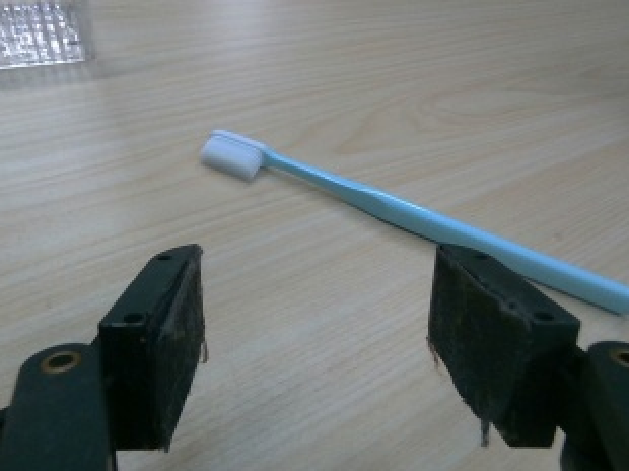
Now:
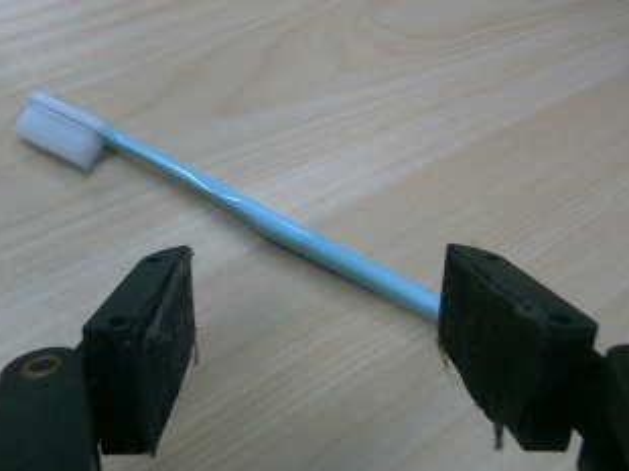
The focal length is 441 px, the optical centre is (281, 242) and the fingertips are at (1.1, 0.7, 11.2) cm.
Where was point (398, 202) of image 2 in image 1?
[486, 207]
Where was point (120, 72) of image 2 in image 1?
[266, 127]
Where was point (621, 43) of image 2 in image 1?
[622, 120]
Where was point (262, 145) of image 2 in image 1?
[372, 171]
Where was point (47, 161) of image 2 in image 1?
[221, 175]
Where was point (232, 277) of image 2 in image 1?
[357, 254]
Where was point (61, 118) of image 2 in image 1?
[235, 142]
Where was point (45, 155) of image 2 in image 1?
[219, 171]
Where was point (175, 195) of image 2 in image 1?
[316, 198]
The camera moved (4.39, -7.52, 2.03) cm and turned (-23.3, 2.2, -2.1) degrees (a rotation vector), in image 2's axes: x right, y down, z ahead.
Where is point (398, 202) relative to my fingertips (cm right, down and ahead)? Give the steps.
Same point in image 1: (486, 207)
Lens distortion: small
Corrected for the turn = (486, 207) rotated by (23.3, -2.2, 2.1) degrees = (494, 20)
Shift in y = 20 − 202 = -182 px
Pixels from centre = 20 − 242 = -222 px
Depth = (focal length × move down − pixels from centre × move ahead) / shift = (441 × (-7.52) − (-222) × 2.03) / (-182) = (-3316.32 − (-450.66)) / (-182) = -2865.66 / (-182) = 15.7 cm
Right of the camera = (x − centre x) × depth / focal length = (398 − 281) × 15.7 / 441 = 4.2 cm
Down from the camera = (y − centre y) × depth / focal length = (202 − 242) × 15.7 / 441 = -1.4 cm
Offset = (right, down, depth) − fingertips = (4.2, -1.4, 15.7) − (1.1, 0.7, 11.2) = (3.1, -2.1, 4.5) cm
Would closing now pinch that exact spot? no
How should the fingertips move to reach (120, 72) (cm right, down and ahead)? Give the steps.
Same point in image 1: (266, 127)
Lens distortion: small
Corrected for the turn = (266, 127) rotated by (23.3, -2.2, 2.1) degrees = (252, -103)
Shift in y = -103 − 72 = -175 px
Pixels from centre = -103 − 242 = -345 px
Depth = (focal length × move down − pixels from centre × move ahead) / shift = (441 × (-7.52) − (-345) × 2.03) / (-175) = (-3316.32 − (-700.35)) / (-175) = -2615.97 / (-175) = 14.9 cm
Right of the camera = (x − centre x) × depth / focal length = (120 − 281) × 14.9 / 441 = -5.4 cm
Down from the camera = (y − centre y) × depth / focal length = (72 − 242) × 14.9 / 441 = -5.7 cm
Offset = (right, down, depth) − fingertips = (-5.4, -5.7, 14.9) − (1.1, 0.7, 11.2) = (-6.5, -6.4, 3.7) cm
Would closing now pinch that exact spot? no
